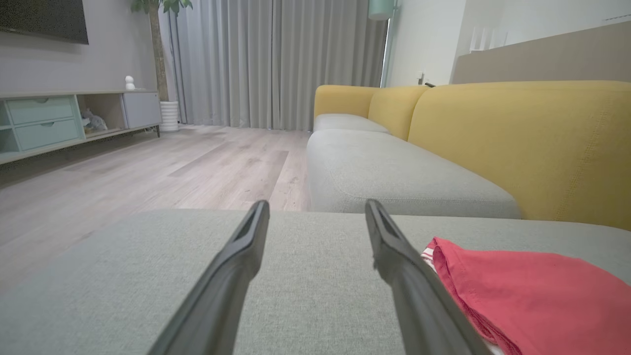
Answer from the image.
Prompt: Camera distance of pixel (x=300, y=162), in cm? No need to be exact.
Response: around 204 centimetres

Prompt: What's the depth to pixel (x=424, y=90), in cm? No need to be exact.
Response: around 155 centimetres

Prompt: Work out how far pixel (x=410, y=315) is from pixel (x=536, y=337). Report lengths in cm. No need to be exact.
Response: around 20 centimetres

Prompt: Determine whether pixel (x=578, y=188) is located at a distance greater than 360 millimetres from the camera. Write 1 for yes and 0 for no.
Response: 1

